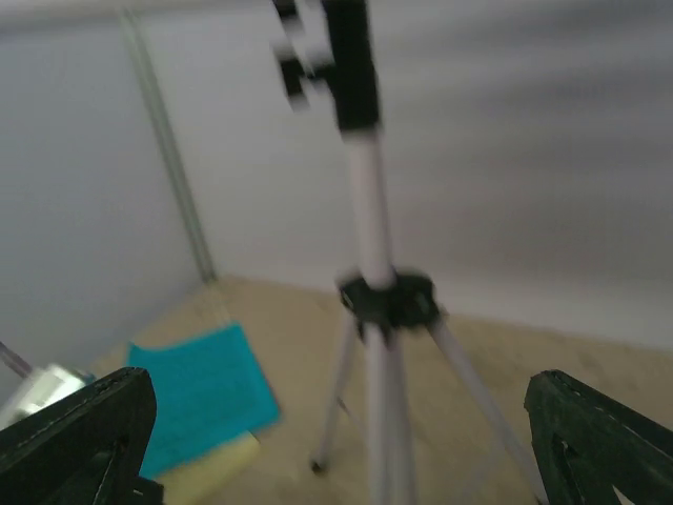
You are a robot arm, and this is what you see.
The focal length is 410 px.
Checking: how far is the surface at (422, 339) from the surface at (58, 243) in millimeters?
roughly 656 mm
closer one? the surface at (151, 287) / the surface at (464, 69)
The surface at (464, 69) is nearer.
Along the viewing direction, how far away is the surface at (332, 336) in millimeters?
Close to 720 mm.
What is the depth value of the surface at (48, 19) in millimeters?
Looks like 676 mm.
